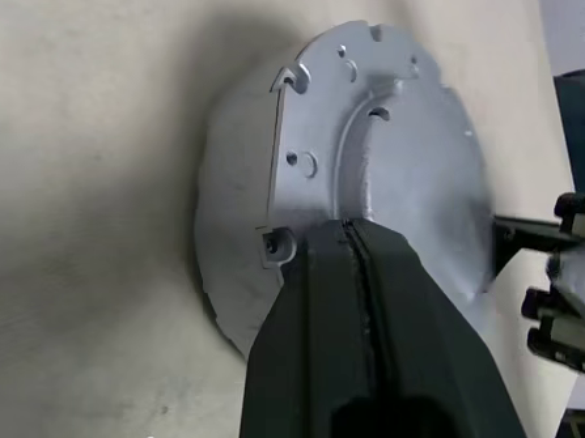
measured depth of point <193, 403>: 0.117 meters.
distance between point <251, 144> and point <193, 403>: 0.060 meters.
depth of point <104, 107>: 0.108 meters.
point <251, 144> distance to camera: 0.104 meters.
range to point <54, 424>: 0.094 meters.
